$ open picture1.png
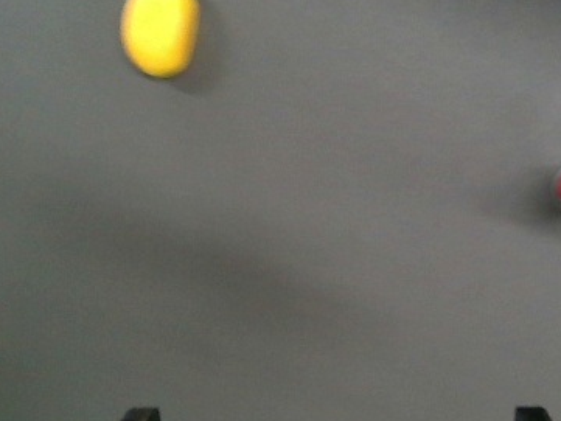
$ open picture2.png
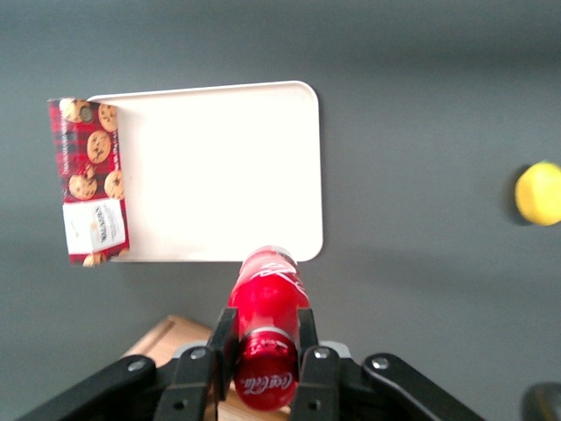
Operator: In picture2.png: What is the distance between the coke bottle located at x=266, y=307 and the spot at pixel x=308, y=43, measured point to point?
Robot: Approximately 42.5 centimeters.
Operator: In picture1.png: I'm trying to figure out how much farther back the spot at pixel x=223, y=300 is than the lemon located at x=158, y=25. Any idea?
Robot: Depth difference is 7.7 centimeters.
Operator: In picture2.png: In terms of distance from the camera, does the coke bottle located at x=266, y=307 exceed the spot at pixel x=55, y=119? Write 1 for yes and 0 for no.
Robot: 0
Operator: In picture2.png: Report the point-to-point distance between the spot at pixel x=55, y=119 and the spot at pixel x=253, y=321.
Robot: Looks like 44.3 centimeters.
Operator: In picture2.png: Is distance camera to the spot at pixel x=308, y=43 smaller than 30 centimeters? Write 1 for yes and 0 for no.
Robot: 0
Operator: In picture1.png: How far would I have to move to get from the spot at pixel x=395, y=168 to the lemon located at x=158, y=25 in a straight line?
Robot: About 23.3 centimeters.
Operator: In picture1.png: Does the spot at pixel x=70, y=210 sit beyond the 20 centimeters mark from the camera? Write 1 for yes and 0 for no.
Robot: 1
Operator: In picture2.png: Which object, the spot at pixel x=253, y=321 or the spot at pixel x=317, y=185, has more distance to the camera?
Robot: The spot at pixel x=317, y=185 is the more distant one.
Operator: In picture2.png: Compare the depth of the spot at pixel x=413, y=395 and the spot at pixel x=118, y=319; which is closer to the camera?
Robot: The nearer one is the spot at pixel x=413, y=395.
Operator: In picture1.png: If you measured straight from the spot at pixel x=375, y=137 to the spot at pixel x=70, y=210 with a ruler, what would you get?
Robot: Just about 28.4 centimeters.
